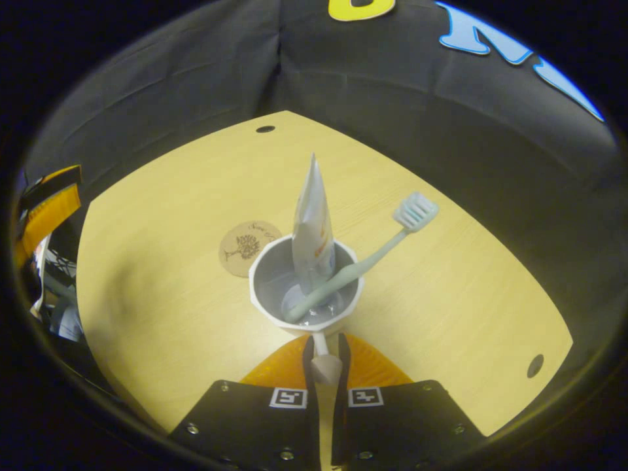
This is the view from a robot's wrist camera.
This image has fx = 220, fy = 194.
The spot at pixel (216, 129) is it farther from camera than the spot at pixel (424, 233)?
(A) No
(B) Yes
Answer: (B) Yes
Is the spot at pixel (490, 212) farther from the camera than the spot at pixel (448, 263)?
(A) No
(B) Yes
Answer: (B) Yes
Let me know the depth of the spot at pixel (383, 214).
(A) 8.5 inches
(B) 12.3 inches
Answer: (B) 12.3 inches
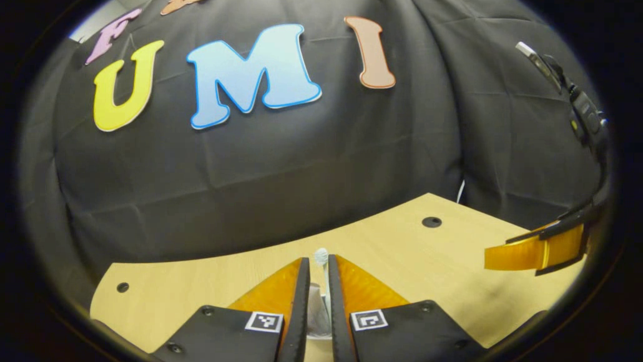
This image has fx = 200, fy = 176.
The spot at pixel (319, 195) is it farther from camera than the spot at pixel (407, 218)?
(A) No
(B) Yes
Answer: (B) Yes
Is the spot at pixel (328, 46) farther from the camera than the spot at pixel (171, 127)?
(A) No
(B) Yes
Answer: (B) Yes
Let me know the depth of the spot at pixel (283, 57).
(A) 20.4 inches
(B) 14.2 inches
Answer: (A) 20.4 inches
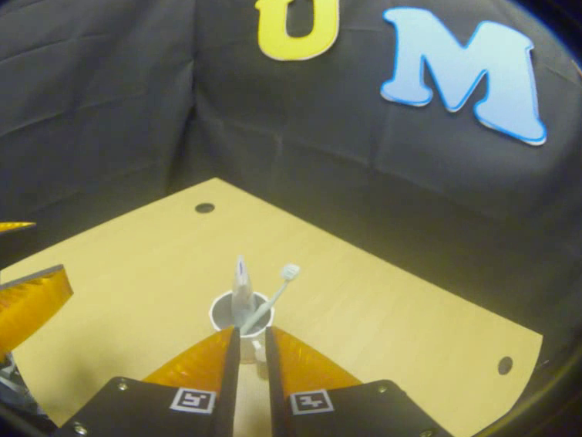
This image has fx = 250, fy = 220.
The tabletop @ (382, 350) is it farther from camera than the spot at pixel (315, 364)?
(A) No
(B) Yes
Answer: (B) Yes
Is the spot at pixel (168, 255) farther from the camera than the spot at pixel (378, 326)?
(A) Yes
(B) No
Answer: (A) Yes
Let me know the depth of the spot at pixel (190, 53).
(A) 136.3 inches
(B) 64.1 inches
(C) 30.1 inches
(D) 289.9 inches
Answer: (C) 30.1 inches
